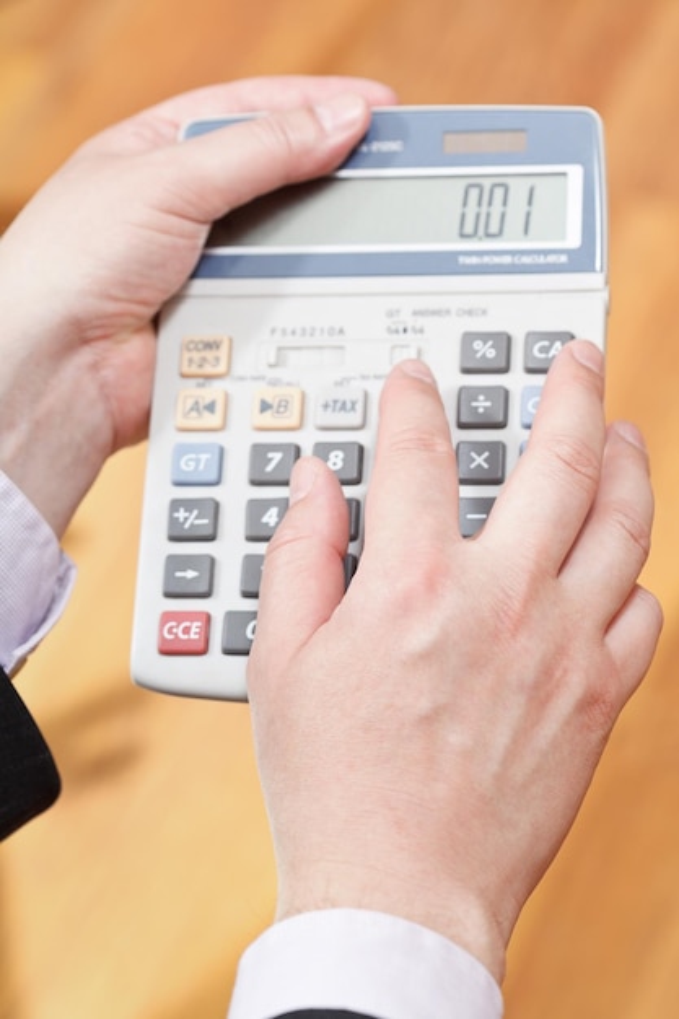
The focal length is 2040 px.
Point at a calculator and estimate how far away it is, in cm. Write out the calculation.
Location: (332, 341)
Endpoints: (132, 673), (567, 111)
Apparent span = √((567 - 132)² + (673 - 111)²) = 711 px
Physical span ≈ 19.8 cm
Depth = focal length × physical span / apparent span = 2040 × 19.8 / 711 = 56.8 cm
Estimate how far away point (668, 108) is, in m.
0.684
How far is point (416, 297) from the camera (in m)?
0.570
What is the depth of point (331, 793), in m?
0.461
